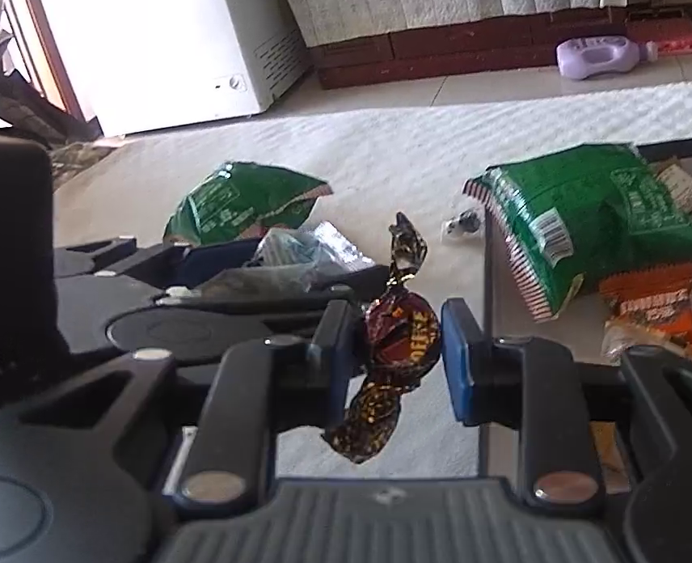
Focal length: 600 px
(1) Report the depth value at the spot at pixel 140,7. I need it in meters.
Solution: 2.036 m
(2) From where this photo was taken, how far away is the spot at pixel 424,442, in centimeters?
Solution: 30.1 cm
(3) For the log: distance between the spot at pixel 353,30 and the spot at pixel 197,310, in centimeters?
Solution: 207.8 cm
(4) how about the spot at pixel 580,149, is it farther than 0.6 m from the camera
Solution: no
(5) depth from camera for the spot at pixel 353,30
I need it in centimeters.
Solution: 204.7 cm
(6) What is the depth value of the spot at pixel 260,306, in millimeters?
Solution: 192 mm
